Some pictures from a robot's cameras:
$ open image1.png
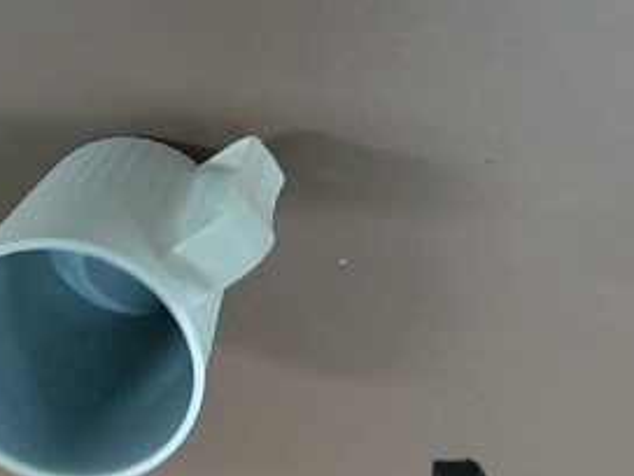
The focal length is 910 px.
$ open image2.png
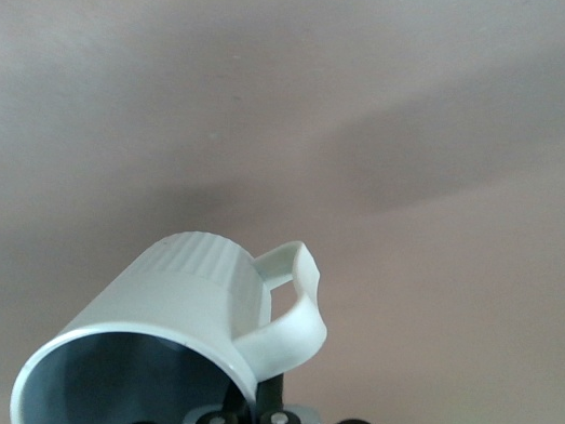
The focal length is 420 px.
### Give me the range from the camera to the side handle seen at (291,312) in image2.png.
6.1 inches

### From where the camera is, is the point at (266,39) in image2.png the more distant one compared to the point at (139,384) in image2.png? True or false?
true

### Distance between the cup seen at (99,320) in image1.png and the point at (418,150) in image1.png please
5.5 inches

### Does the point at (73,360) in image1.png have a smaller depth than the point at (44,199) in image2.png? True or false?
true

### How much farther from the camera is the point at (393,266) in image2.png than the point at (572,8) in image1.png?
2.9 inches

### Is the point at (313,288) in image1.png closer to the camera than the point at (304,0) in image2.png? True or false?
false

